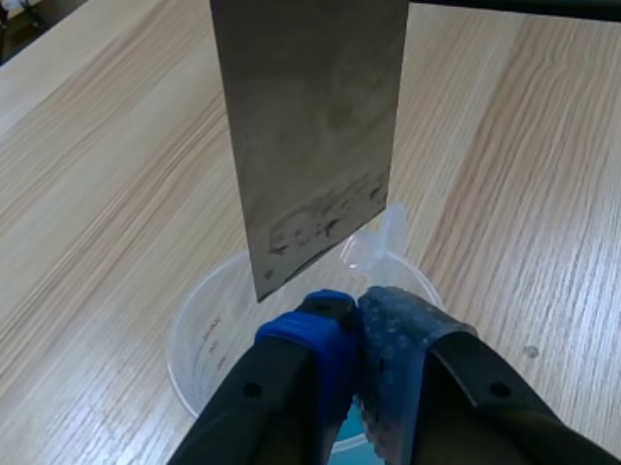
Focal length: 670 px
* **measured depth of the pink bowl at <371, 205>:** Not found.
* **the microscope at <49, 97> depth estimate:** Microscope not visible.
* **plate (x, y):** <307, 61>
